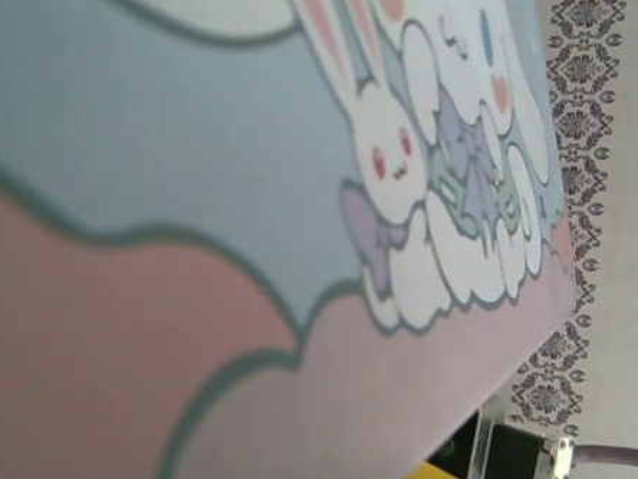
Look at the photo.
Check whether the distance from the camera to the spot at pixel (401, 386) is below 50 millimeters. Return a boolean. false
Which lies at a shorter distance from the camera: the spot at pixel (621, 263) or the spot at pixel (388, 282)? The spot at pixel (388, 282) sits closer.
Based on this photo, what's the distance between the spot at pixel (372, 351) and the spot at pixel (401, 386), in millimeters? 8 millimeters
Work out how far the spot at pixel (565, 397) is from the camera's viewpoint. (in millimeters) The camera is 633 millimeters from the spot at pixel (565, 397).
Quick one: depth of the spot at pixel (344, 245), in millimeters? It's about 65 millimeters away.
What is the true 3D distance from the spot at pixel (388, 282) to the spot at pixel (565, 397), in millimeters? It comes to 638 millimeters.
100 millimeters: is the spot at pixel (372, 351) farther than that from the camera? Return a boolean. false
